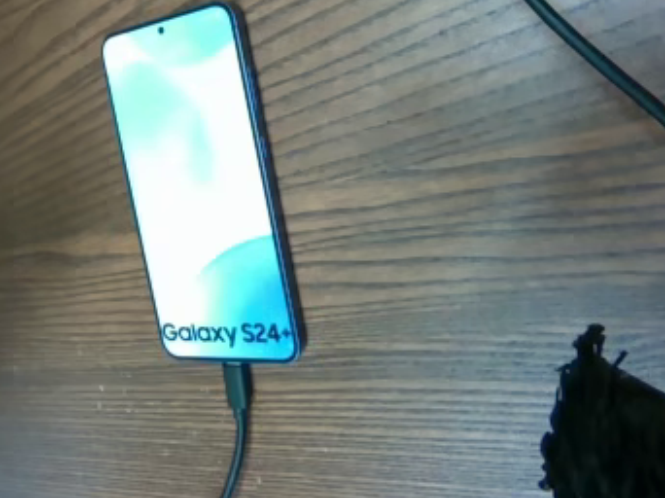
The straight-line distance between the gripper tips and the phone located at (187, 111) is 8 in.
